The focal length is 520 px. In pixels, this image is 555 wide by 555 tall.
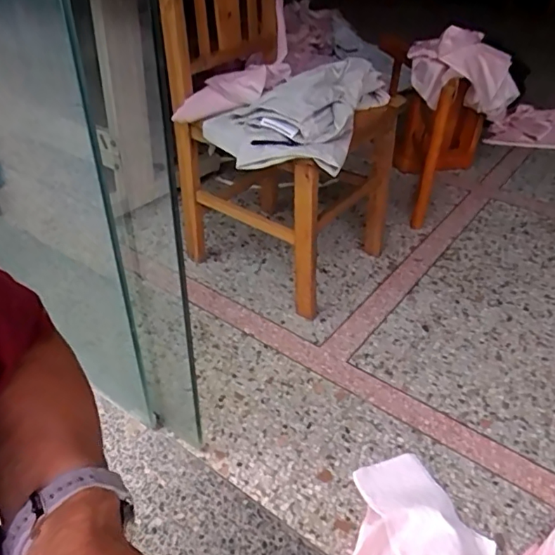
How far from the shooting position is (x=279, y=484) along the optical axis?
2.903 feet

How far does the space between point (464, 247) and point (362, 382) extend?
1.781 feet

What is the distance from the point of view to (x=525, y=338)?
3.771 feet

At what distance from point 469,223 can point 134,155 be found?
3.079 feet

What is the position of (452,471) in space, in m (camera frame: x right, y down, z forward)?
(0.303, 0.336, 0.909)

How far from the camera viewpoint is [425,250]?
53.78 inches

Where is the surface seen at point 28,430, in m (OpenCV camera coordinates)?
(-0.144, 0.089, 0.303)

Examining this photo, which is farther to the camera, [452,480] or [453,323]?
[453,323]

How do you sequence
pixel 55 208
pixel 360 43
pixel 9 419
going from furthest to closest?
1. pixel 360 43
2. pixel 55 208
3. pixel 9 419

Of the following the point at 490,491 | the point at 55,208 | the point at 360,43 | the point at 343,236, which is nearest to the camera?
the point at 490,491

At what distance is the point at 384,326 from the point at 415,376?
14.6 cm

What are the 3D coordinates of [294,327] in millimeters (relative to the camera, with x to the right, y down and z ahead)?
(37, 111, 1176)

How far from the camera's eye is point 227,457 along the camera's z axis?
0.92 meters

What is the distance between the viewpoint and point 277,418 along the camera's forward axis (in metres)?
0.99

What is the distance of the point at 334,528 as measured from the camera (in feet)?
2.71

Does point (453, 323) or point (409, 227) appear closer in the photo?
point (453, 323)

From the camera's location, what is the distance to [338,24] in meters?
2.52

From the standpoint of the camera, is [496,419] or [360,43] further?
[360,43]

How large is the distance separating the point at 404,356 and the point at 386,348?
0.136 ft

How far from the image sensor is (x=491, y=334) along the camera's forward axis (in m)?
1.16

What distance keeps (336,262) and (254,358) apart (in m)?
0.39

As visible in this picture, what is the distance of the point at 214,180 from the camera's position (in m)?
1.65
